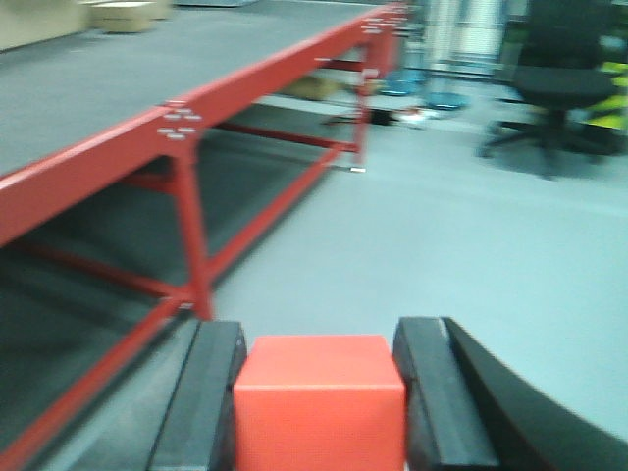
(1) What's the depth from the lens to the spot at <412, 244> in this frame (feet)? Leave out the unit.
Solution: 6.3
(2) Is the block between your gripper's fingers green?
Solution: No, the block between my gripper's fingers is red.
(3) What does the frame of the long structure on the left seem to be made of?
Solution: Painted metal
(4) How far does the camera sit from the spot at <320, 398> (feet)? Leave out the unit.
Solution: 0.3
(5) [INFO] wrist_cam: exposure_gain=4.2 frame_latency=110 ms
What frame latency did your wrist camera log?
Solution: The logged frame latency was 110 ms.
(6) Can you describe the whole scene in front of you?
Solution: My gripper is at the bottom of the view with a red block between its dark fingers. A long structure with a red frame and a dark grey top runs along the left, over a pale floor. In the blurry background there is a black office chair on the right, and some box-like objects sit on the far part of the grey top.
